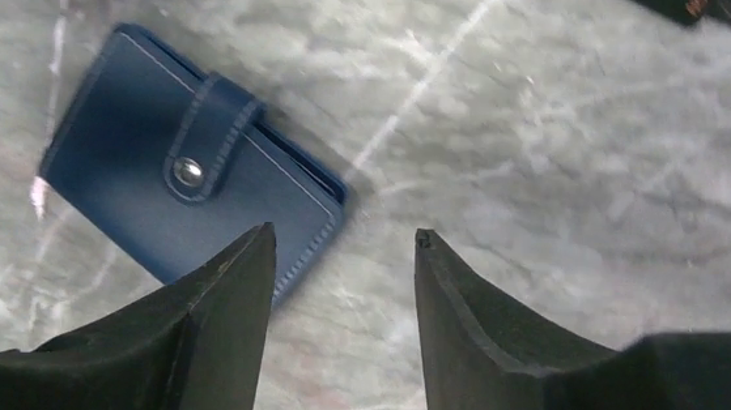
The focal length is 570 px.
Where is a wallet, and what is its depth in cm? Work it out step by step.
Pixel: (170, 162)
Endpoints: (77, 91), (311, 266)
Span in the image = sqrt((311 - 77)**2 + (266 - 91)**2) = 292 px
Actual span ~ 10.5 cm
Depth = focal length * actual span / span in the image = 570 * 10.5 / 292 = 20.5 cm
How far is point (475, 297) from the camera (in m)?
0.10
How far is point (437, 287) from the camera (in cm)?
10.0
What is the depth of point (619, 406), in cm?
3.7
